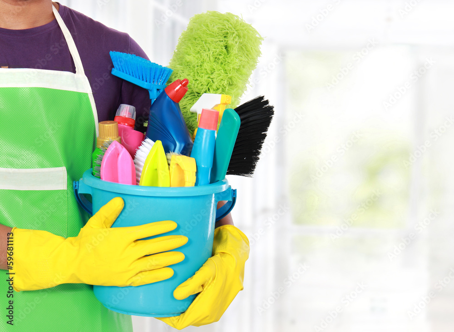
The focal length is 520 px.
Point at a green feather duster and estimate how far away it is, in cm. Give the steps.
Location: (215, 58)
Opposite edges: (183, 116), (238, 17)
Size in pixels = sqrt((238 - 183)^2 + (116 - 17)^2) = 113 px
True size: about 21.9 cm
Distance = focal length * true size / size in pixels = 520 * 21.9 / 113 = 100.8 cm
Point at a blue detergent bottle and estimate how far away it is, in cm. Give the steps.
Location: (170, 120)
Opposite edges: (170, 85), (170, 151)
Size in pixels = 151 - 85 = 66 px
True size: about 11.4 cm
Distance = focal length * true size / size in pixels = 520 * 11.4 / 66 = 89.8 cm
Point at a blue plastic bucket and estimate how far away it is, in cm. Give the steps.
Location: (154, 210)
Opposite edges: (145, 315), (168, 187)
Size in pixels = sqrt((168 - 145)^2 + (315 - 187)^2) = 130 px
True size: about 20.8 cm
Distance = focal length * true size / size in pixels = 520 * 20.8 / 130 = 83.2 cm
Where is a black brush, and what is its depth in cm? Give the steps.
Location: (250, 136)
Opposite edges: (239, 175), (261, 96)
Size in pixels = sqrt((261 - 239)^2 + (175 - 96)^2) = 82 px
True size: about 15.1 cm
Distance = focal length * true size / size in pixels = 520 * 15.1 / 82 = 95.8 cm
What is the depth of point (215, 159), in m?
0.843
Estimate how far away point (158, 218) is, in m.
0.802
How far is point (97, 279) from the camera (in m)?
0.834
